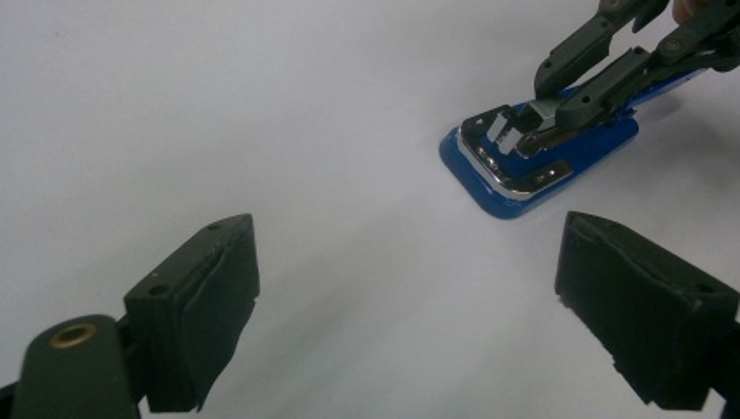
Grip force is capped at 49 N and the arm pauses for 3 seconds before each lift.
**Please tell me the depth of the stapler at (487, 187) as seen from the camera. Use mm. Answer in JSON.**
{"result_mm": 187}

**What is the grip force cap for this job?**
49 N

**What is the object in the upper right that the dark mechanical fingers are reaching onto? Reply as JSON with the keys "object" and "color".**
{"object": "stapler", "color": "blue"}

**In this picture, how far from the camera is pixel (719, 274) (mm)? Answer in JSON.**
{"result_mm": 199}

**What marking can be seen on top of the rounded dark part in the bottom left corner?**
It has a brass-coloured ring around a dark hole.

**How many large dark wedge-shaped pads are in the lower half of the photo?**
Two pads

